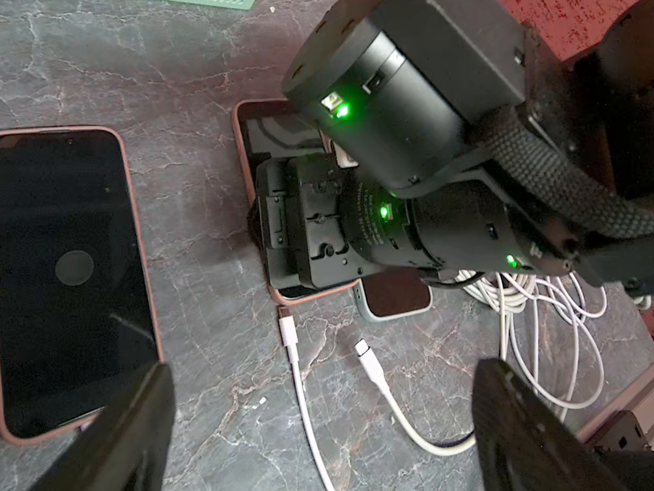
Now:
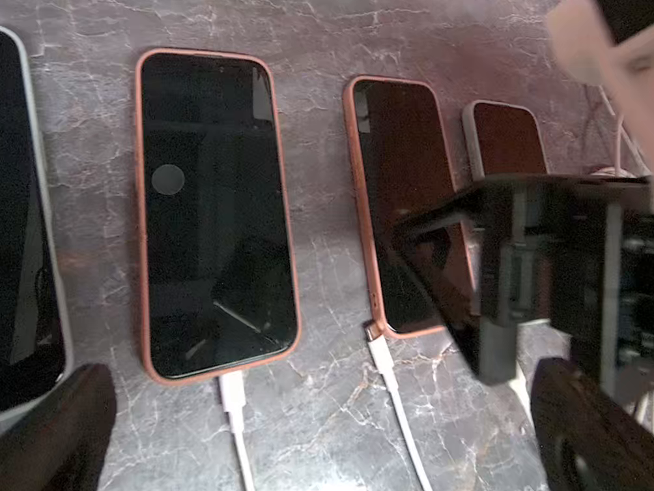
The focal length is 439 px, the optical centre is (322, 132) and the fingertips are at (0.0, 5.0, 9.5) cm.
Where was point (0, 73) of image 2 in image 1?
out of view
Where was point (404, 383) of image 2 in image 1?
[275, 399]
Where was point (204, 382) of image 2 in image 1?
[66, 435]
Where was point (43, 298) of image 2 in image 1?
out of view
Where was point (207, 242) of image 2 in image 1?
[61, 306]
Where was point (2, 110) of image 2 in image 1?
out of view
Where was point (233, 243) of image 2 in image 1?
[89, 300]
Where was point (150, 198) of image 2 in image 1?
[0, 273]
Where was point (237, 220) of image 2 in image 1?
[92, 278]
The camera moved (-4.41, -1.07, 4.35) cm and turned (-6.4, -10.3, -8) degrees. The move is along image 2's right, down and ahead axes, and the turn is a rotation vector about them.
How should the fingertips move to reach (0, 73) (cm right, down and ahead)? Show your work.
Match in image 1: out of view, so can't triangulate
Depth ≈ 19.2 cm
Right of the camera ≈ -14.1 cm
Down from the camera ≈ -2.4 cm
Offset = (right, down, depth) - fingertips = (-14.1, -2.4, 19.2) - (0.0, 5.0, 9.5) = (-14.1, -7.4, 9.7) cm
Between the fingers? no
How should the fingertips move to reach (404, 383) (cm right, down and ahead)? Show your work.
Match in image 1: (275, 399)
Lens distortion: small
Without the rotation = (275, 399) rotated by (6.4, 10.3, 8) degrees = (323, 331)
Parallax in x = 323 - 404 = -81 px
Pixels from centre = 323 - 322 = 1 px
Depth = (focal length × move right - pixels from centre × move ahead) / parallax = (439 × (-4.41) - 1 × 4.35) / (-81) = (-1935.99 - 4.35) / (-81) = -1940.34 / (-81) = 24.0 cm
Right of the camera ≈ 4.5 cm
Down from the camera ≈ 12.9 cm
Offset = (right, down, depth) - fingertips = (4.5, 12.9, 24.0) - (0.0, 5.0, 9.5) = (4.5, 7.9, 14.5) cm
Between the fingers? no
